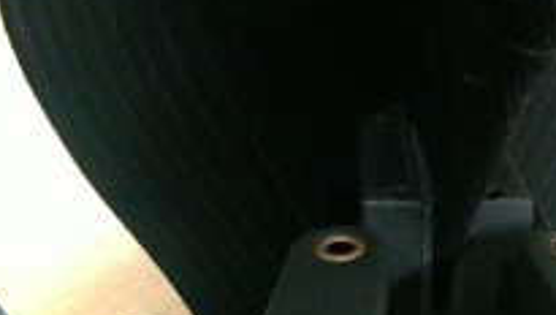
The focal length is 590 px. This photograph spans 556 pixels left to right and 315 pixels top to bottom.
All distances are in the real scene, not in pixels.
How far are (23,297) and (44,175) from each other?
2.48 inches

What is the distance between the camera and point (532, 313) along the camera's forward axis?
0.068 meters

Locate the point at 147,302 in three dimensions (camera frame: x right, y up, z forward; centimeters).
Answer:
(-6.5, -7.4, 31.9)

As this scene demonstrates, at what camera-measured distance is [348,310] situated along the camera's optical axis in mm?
65

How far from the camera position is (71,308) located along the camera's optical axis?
1.055ft

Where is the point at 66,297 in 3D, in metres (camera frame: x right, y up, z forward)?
(-0.106, -0.071, 0.323)

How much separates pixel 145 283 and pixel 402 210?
0.261 meters

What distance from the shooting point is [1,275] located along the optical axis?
32.8cm

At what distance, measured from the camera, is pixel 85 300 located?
1.055ft

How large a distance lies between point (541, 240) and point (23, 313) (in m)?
0.306

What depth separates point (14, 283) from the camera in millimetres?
327

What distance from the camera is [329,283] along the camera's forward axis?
0.069 metres

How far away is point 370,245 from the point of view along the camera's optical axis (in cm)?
7.6

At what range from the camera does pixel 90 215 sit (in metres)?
0.329

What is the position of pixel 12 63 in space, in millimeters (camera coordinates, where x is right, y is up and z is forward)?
(-144, 52, 347)
